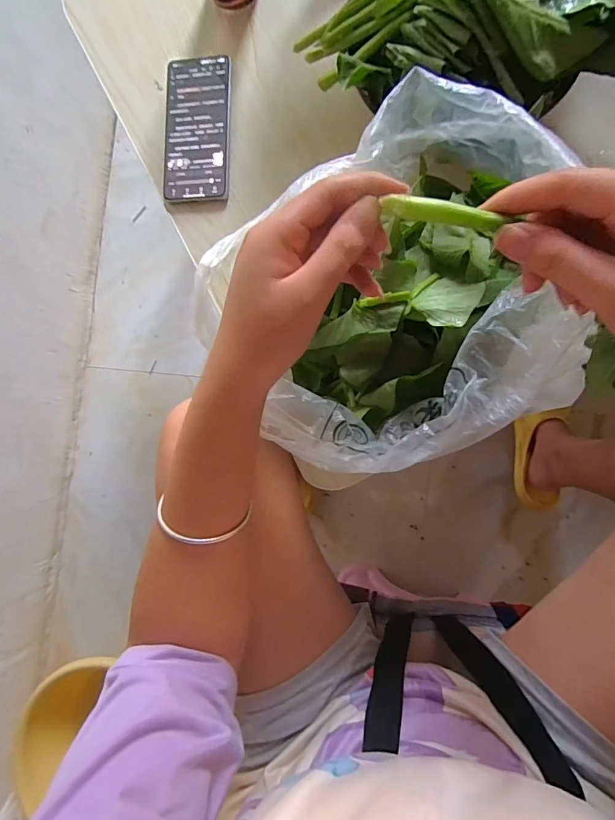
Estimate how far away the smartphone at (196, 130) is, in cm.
46.9
